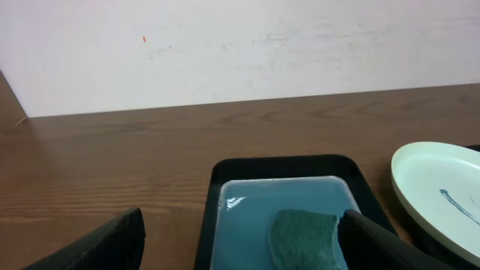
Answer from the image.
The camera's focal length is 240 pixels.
(1) With fingertips that can travel 0.5 m in a straight line, would the gripper manage to reach the pale mint round plastic plate located at x=436, y=167?
Solution: yep
(2) Image-frame direction for moving the green sponge into line with the gripper: left or right?
Solution: left
(3) In this photo, which way must the pale mint round plastic plate located at x=436, y=167 travel vertically to reach the green sponge: up or down?
Solution: down
